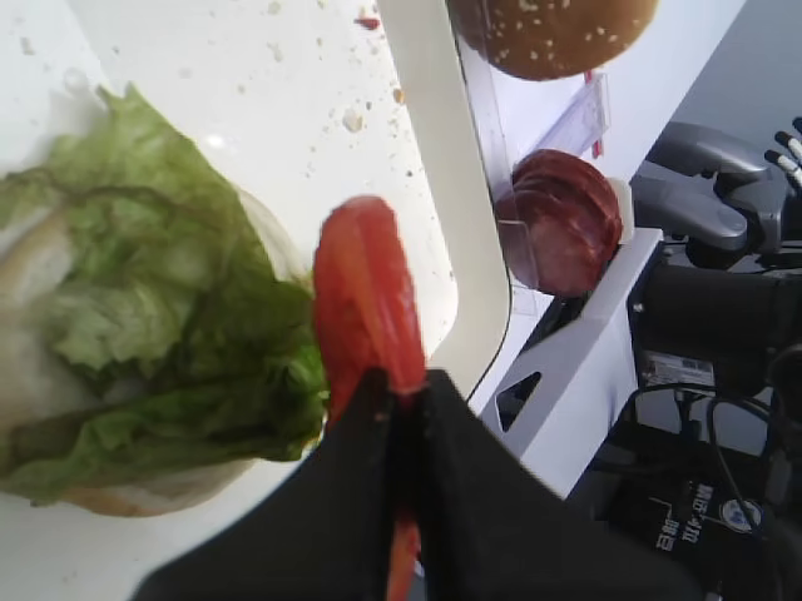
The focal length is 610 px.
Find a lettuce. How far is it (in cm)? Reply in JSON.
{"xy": [152, 296], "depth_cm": 13.5}
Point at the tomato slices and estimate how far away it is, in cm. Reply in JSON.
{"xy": [365, 301], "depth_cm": 11.3}
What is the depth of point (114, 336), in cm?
12.9
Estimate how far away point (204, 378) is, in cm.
15.0
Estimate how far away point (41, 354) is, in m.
0.130
